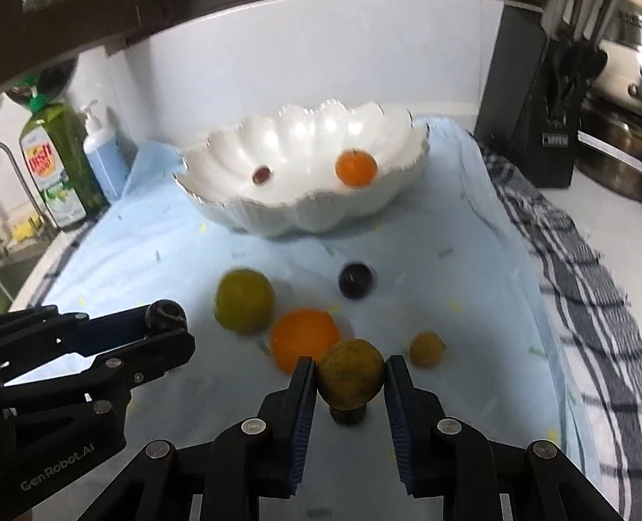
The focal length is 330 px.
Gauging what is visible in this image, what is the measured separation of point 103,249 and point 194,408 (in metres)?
0.297

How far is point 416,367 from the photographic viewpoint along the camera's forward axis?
19.5cm

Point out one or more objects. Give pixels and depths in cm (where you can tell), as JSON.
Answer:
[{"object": "black knife block", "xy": [530, 89], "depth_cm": 27.0}, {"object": "green dish-soap bottle", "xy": [59, 163]}, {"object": "yellow-brown round fruit", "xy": [351, 373], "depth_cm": 11.0}]

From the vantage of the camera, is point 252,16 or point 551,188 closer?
point 551,188

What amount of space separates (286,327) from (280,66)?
0.402m

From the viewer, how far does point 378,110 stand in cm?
40.9

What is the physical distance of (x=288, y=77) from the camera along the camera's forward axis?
43.5 cm

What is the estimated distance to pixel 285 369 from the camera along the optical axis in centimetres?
20.1

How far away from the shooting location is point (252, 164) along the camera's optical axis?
1.428ft

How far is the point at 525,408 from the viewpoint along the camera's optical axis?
153 mm

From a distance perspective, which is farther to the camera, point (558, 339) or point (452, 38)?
point (452, 38)

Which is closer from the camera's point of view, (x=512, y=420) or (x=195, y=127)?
(x=512, y=420)

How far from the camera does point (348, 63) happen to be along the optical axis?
16.60 inches

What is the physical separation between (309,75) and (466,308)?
40.2 cm

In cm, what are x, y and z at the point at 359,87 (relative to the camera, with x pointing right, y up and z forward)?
(5.4, 26.7, 44.6)

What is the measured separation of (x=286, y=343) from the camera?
195 mm

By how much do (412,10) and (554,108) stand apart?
0.815 feet

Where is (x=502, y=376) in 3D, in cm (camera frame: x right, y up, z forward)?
(11.5, -7.3, 17.4)
